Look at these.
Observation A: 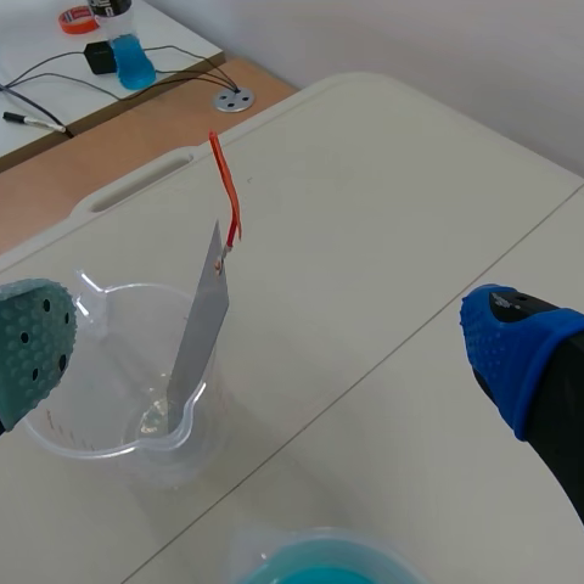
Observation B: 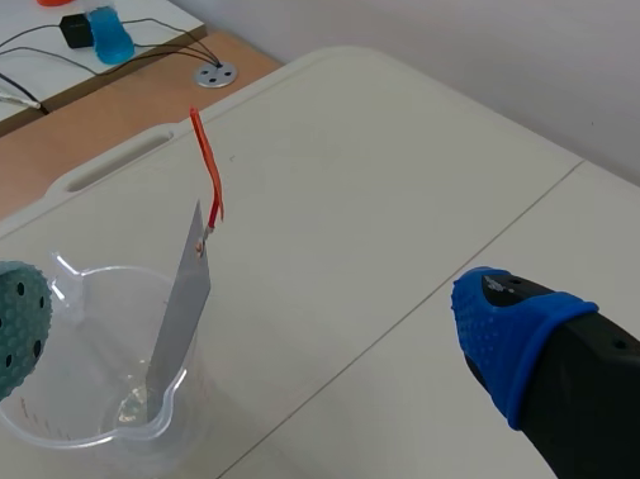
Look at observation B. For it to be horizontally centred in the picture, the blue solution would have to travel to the right.
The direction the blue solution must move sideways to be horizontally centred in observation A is right.
